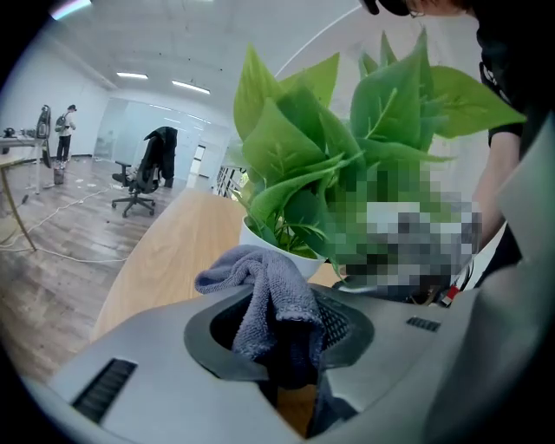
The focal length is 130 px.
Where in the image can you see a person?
[64, 132]

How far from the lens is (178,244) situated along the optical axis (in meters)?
0.216

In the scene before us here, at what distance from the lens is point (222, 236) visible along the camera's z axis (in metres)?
0.318

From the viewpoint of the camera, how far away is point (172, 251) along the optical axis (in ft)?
0.631

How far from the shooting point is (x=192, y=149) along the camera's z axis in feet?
11.564

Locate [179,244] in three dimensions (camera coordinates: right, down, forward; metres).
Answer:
(-0.186, 0.045, 0.218)

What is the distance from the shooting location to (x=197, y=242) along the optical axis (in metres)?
0.251

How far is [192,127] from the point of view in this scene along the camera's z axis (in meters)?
3.241

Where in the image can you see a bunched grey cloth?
(270, 298)

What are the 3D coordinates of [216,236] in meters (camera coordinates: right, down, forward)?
(-0.149, 0.036, 0.307)

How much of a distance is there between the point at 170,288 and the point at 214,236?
17.9 centimetres

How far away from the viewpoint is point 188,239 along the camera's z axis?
245 millimetres

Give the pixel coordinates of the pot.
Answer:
(282, 244)

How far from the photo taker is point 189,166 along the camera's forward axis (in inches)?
144.74
